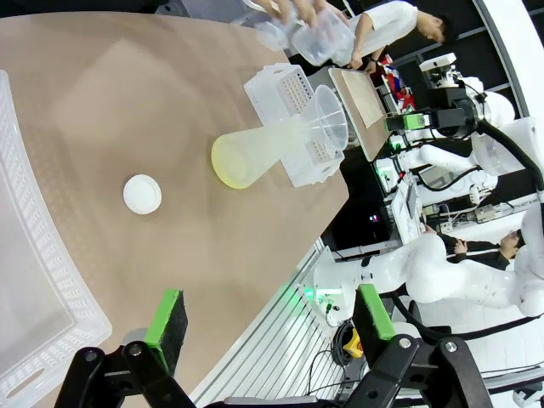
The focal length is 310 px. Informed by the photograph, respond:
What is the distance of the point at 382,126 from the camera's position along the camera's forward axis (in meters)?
2.319

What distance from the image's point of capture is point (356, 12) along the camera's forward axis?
3629 mm

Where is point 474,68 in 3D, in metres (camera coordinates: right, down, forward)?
(3.116, -2.155, 3.597)

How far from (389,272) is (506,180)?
4.729 m

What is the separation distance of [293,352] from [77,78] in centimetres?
78.9

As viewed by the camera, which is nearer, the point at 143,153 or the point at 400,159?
the point at 143,153

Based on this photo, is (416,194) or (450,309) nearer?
(416,194)

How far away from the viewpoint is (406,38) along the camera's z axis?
385.2 centimetres

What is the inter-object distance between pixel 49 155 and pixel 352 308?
88.1cm

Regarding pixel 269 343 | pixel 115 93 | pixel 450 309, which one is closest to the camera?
pixel 115 93

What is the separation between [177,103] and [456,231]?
5094 mm

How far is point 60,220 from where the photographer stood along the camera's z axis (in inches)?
11.64

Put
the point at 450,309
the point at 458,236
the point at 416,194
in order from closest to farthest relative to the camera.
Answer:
the point at 416,194 < the point at 450,309 < the point at 458,236

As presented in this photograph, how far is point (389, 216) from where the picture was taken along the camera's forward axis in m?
2.876

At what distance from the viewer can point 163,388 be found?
0.076m

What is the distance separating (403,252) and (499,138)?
452 millimetres

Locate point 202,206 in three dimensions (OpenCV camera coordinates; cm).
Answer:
(-10.7, -0.4, 48.1)

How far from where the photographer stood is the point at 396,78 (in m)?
3.717

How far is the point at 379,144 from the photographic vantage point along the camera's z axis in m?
2.041

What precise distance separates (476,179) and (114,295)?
10.040 feet

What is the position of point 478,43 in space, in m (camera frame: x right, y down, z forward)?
(3.139, -2.497, 3.367)

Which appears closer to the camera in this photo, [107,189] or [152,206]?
[107,189]

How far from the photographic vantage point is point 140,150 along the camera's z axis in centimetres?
41.1
